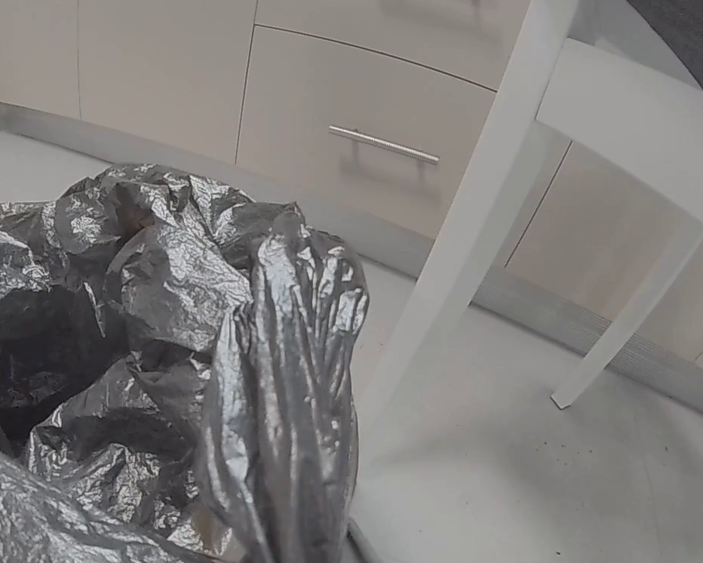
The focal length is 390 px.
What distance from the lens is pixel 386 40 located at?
18.24 inches

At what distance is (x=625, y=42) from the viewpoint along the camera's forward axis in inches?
5.57

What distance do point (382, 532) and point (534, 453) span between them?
0.797ft

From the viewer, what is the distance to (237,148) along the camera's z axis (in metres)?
0.602

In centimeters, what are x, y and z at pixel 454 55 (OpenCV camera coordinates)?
(13.3, -28.1, 45.2)

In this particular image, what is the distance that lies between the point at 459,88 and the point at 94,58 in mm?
630

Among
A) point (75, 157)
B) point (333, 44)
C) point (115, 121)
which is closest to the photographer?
point (333, 44)

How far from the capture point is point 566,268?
21.64 inches

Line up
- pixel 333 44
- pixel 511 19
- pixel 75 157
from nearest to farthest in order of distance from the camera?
pixel 511 19
pixel 333 44
pixel 75 157

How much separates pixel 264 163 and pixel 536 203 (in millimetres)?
410

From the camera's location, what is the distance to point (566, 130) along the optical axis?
15.1 cm

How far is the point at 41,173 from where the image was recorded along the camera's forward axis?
659 millimetres

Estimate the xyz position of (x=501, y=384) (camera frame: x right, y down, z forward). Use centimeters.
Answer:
(22.2, 14.7, 54.6)

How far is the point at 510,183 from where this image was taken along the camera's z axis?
18.5 centimetres

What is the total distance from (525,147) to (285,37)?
0.451 metres

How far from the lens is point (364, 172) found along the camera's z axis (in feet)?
1.866

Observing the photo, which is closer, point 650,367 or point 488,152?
point 488,152

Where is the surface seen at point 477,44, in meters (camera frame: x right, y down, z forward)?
(0.159, -0.290, 0.436)

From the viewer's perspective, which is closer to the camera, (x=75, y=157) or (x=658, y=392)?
(x=658, y=392)

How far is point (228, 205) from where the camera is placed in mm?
134

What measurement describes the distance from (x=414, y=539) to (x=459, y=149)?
1.538ft

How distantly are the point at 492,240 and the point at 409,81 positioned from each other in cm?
36.6

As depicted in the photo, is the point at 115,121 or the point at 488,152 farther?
the point at 115,121
